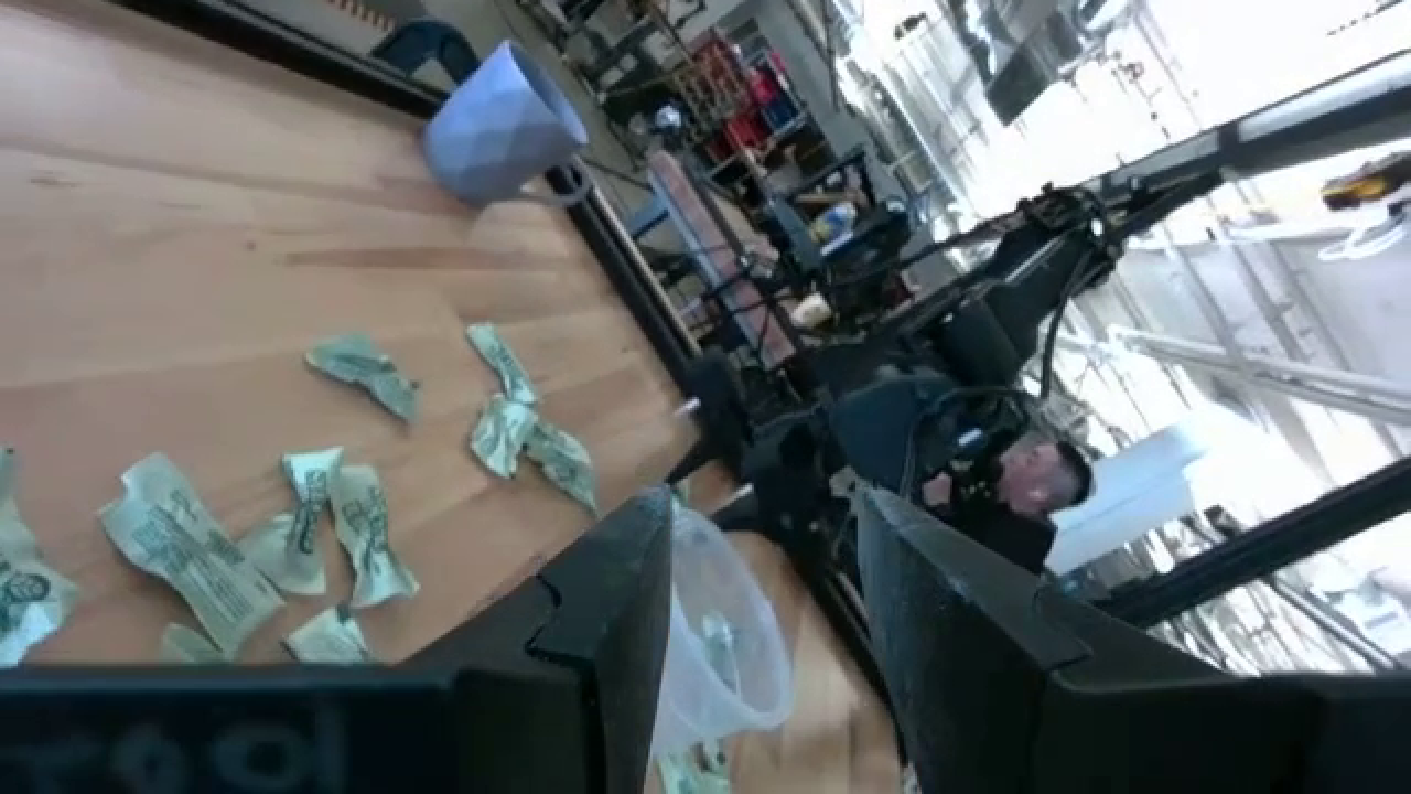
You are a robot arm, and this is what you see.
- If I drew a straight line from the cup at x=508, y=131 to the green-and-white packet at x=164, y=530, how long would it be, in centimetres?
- About 37.6 cm
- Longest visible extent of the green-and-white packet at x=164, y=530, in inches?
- About 2.3 in
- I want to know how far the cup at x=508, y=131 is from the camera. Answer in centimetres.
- About 50.6 cm
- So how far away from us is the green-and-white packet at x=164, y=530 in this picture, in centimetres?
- About 21.1 cm
